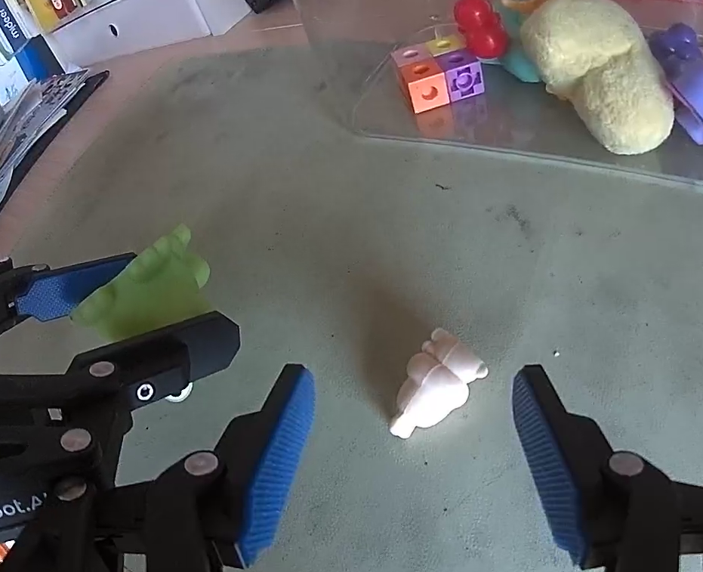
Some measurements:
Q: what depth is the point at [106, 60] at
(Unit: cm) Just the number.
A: 52.8
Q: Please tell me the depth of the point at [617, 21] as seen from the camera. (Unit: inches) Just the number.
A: 5.8
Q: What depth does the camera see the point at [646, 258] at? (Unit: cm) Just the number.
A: 14.8
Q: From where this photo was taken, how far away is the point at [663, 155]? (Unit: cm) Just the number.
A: 16.8
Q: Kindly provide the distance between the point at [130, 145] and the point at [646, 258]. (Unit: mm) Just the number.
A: 353
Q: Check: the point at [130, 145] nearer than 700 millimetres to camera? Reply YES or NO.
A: YES
